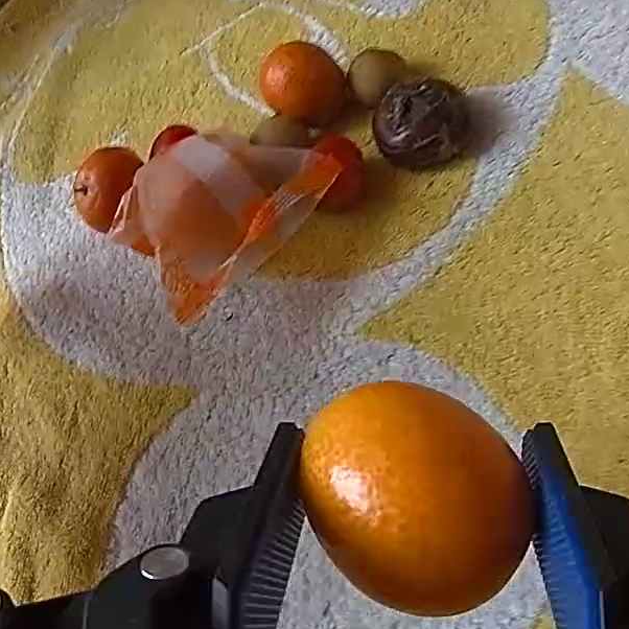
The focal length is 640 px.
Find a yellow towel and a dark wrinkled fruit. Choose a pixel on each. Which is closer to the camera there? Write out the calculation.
Yellow towel: pixel (587, 278), depth ≈ 21.3 cm
Dark wrinkled fruit: pixel (419, 122), depth ≈ 23.8 cm
Depths: 21.3 < 23.8
Closer to the camera: yellow towel
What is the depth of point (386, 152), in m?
0.247
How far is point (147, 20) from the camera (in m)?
0.369
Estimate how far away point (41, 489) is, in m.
0.219
